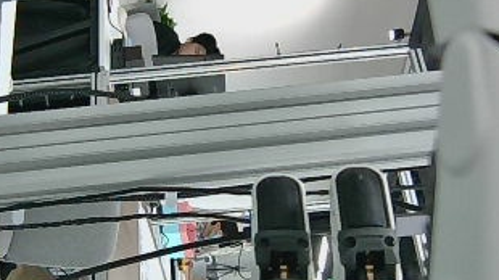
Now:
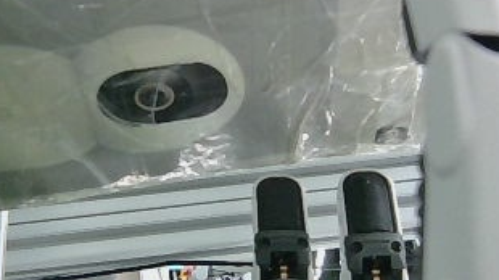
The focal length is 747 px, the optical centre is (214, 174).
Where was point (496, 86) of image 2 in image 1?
moved
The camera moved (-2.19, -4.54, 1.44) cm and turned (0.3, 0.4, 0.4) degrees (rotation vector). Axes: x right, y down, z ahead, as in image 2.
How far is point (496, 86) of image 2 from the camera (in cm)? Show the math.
In image 1: it moved, so can't triangulate
Estimated depth ≈ 8.1 cm
